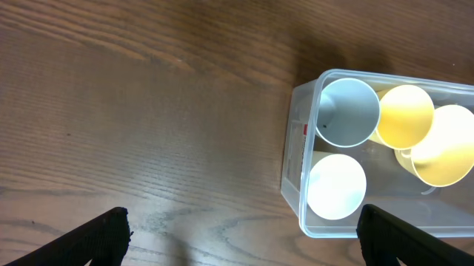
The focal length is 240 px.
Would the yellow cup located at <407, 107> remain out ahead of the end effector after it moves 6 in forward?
yes

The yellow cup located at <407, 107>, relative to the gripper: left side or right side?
right

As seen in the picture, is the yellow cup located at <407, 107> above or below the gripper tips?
above

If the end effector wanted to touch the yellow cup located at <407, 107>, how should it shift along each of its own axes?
right: 8.3 in, down: 1.2 in and forward: 8.3 in

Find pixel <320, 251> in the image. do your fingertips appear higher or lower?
higher

